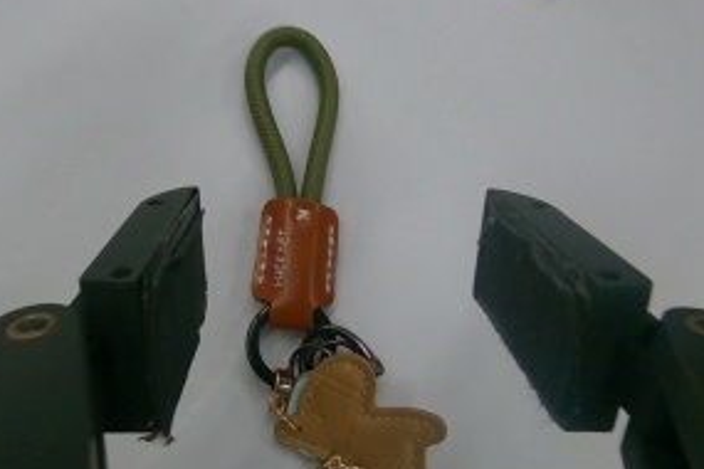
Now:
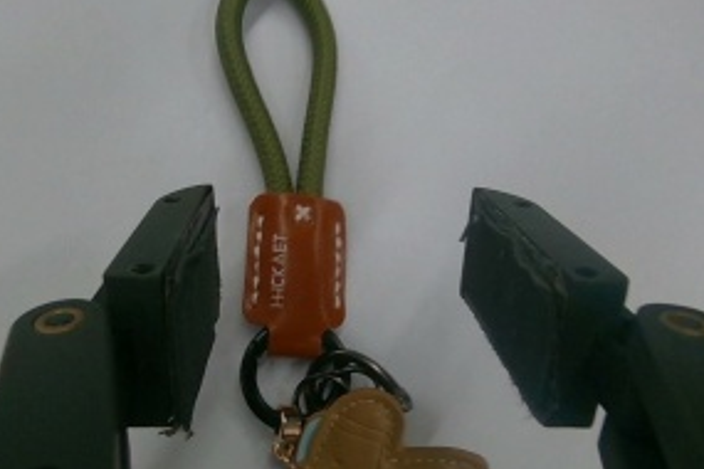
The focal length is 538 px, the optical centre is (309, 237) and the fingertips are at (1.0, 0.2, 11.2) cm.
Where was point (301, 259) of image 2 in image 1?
[299, 251]
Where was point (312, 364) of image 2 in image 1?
[305, 336]
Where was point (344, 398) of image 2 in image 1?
[327, 361]
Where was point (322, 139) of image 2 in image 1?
[323, 159]
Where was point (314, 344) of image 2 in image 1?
[307, 319]
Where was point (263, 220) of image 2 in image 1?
[271, 220]
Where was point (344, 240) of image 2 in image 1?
[336, 240]
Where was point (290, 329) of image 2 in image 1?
[288, 306]
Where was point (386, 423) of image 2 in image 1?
[360, 383]
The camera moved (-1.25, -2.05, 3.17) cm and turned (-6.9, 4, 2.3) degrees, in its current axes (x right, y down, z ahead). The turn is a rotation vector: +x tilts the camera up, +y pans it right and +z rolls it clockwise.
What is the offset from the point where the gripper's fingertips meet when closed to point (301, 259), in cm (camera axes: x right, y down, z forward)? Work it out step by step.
In image 1: (299, 251)
Lens distortion: small
Without the rotation = (299, 251) rotated by (6.9, -4, -2.3) degrees = (260, 187)
Parallax in y = 187 - 259 = -72 px
Pixels from centre = 187 - 237 = -50 px
Depth = (focal length * move down - pixels from centre * move ahead) / parallax = (538 * (-2.05) - (-50) * 3.17) / (-72) = (-1102.9 - (-158.5)) / (-72) = -944.4 / (-72) = 13.1 cm
Right of the camera = (x - centre x) * depth / focal length = (301 - 309) * 13.1 / 538 = -0.2 cm
Down from the camera = (y - centre y) * depth / focal length = (259 - 237) * 13.1 / 538 = 0.5 cm
From the fingertips = (right, down, depth) - fingertips = (-0.2, 0.5, 13.1) - (1.0, 0.2, 11.2) = (-1.2, 0.3, 1.9) cm
Is that point where the fingertips would close? no
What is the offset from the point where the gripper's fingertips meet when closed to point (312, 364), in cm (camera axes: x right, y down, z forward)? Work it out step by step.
In image 1: (305, 336)
Lens distortion: small
Without the rotation = (305, 336) rotated by (6.9, -4, -2.3) degrees = (270, 271)
Parallax in y = 271 - 364 = -93 px
Pixels from centre = 271 - 237 = 34 px
Depth = (focal length * move down - pixels from centre * move ahead) / parallax = (538 * (-2.05) - 34 * 3.17) / (-93) = (-1102.9 - 107.78) / (-93) = -1210.68 / (-93) = 13.0 cm
Right of the camera = (x - centre x) * depth / focal length = (312 - 309) * 13.0 / 538 = 0.1 cm
Down from the camera = (y - centre y) * depth / focal length = (364 - 237) * 13.0 / 538 = 3.1 cm
From the fingertips = (right, down, depth) - fingertips = (0.1, 3.1, 13.0) - (1.0, 0.2, 11.2) = (-0.9, 2.9, 1.8) cm
Is that point where the fingertips would close? no
